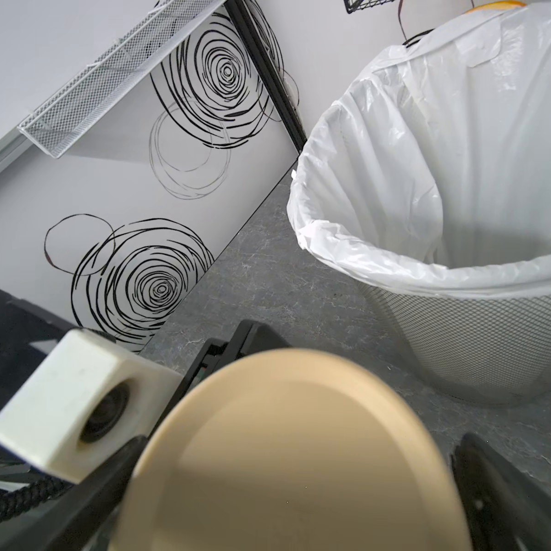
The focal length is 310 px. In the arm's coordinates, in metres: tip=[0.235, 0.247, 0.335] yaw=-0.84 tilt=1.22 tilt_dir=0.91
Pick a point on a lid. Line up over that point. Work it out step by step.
Lid: at (293, 453)
Spot straight below the gripper: (307, 450)
Gap right in the image ≈ 0.005 m, ignoring height (the point only appears left of the landing spot because of the viewpoint)
Gap up in the image ≈ -0.005 m
Image right, in the arm's axes = (cos(yaw), sin(yaw)) = (cos(-0.84), sin(-0.84)) = (0.667, -0.745)
Image up, in the arm's axes = (-sin(yaw), cos(yaw)) = (0.745, 0.667)
Move = gap right × image right + gap up × image up = 0.005 × (0.667, -0.745) + (-0.005) × (0.745, 0.667) = (0.000, -0.007) m
Goal = tip + move = (0.235, 0.247) + (0.000, -0.007) = (0.235, 0.240) m
Length of the move = √(0.000² + (-0.007)²) = 0.007 m
Already lined up (within 0.02 m)? 0.007 < 0.02, so yes
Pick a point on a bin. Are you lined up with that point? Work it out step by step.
Bin: at (493, 343)
Spot straight below the gripper: (307, 450)
Gap right in the image ≈ 0.081 m
Gap up in the image ≈ 0.087 m
Image right, in the arm's axes = (cos(yaw), sin(yaw)) = (cos(-0.84), sin(-0.84)) = (0.667, -0.745)
Image up, in the arm's axes = (-sin(yaw), cos(yaw)) = (0.745, 0.667)
Move = gap right × image right + gap up × image up = 0.081 × (0.667, -0.745) + 0.087 × (0.745, 0.667) = (0.119, -0.002) m
Goal = tip + move = (0.235, 0.247) + (0.119, -0.002) = (0.354, 0.245) m
Length of the move = √(0.119² + (-0.002)²) = 0.119 m
Lined up (within 0.02 m)? 0.119 ≥ 0.02, so no
